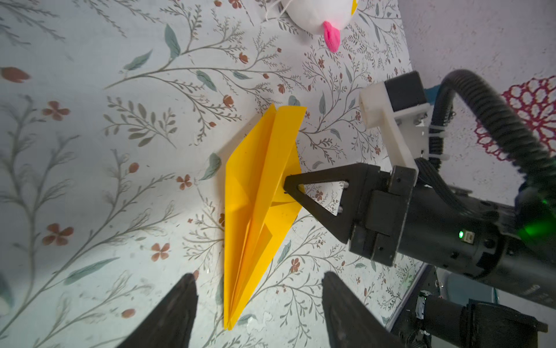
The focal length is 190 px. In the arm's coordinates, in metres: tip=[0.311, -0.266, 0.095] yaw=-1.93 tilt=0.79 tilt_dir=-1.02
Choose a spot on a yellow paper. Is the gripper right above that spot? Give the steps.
Yellow paper: at (261, 209)
Spot straight below the gripper: (203, 246)
Gap right in the picture ≈ 0.045 m
Gap up in the picture ≈ 0.030 m
Picture right, in the arm's axes = (cos(yaw), sin(yaw)) = (cos(-1.93), sin(-1.93)) = (-0.352, -0.936)
Picture up, in the arm's axes = (-sin(yaw), cos(yaw)) = (0.936, -0.352)
Move = gap right · picture right + gap up · picture up = 0.045 · (-0.352, -0.936) + 0.030 · (0.936, -0.352) = (0.012, -0.053) m
New position = tip + move = (0.311, -0.266) + (0.012, -0.053) = (0.323, -0.319) m
Distance to move = √(0.012² + (-0.053)²) = 0.054 m
Lined up (within 0.02 m)? 0.054 ≥ 0.02, so no
